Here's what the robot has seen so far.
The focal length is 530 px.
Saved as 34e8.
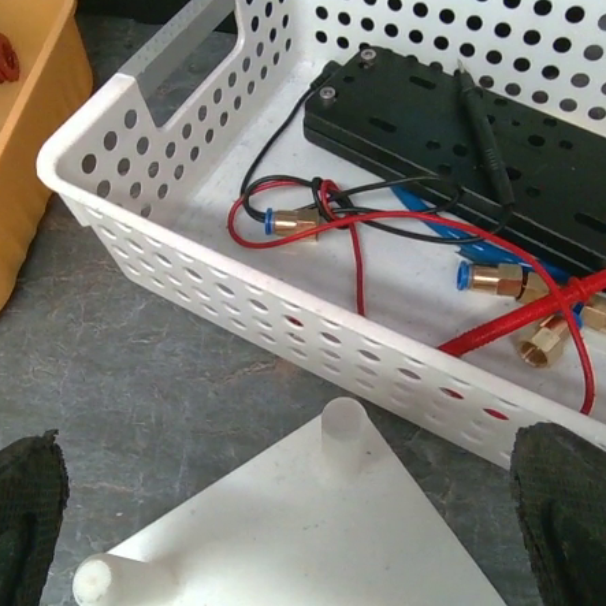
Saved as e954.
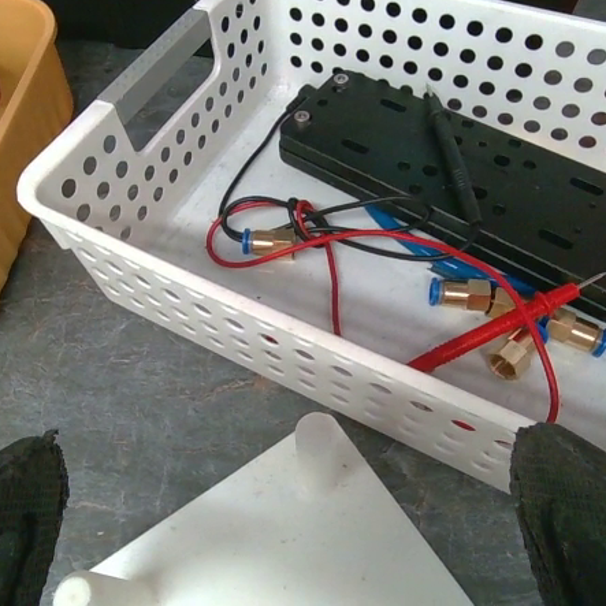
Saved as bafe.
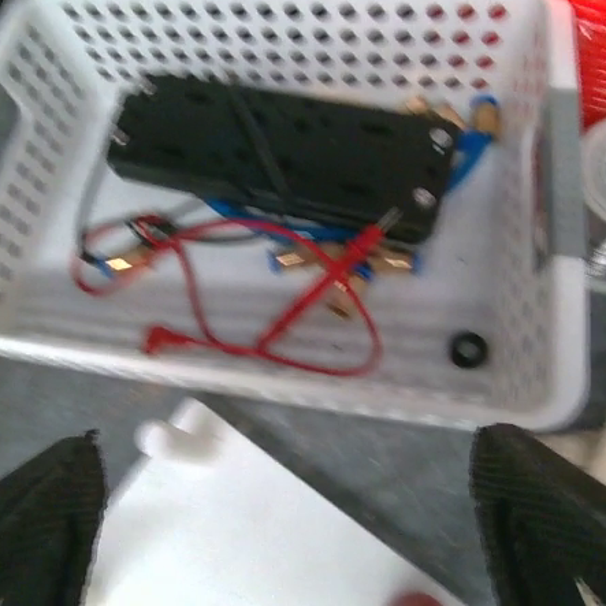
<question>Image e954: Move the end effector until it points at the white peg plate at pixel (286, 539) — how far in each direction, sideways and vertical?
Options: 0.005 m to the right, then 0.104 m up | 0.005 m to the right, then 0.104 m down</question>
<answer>0.005 m to the right, then 0.104 m down</answer>
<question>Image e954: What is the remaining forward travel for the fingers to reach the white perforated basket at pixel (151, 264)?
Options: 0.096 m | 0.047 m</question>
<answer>0.096 m</answer>
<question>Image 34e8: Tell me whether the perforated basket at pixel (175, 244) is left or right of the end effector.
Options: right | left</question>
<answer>left</answer>
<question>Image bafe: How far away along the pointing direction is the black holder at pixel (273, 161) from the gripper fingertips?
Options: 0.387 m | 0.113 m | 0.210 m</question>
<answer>0.210 m</answer>
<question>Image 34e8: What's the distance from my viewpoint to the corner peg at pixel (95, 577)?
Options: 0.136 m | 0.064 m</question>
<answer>0.136 m</answer>
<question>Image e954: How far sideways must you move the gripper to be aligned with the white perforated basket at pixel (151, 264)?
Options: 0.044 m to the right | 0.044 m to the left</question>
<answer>0.044 m to the left</answer>
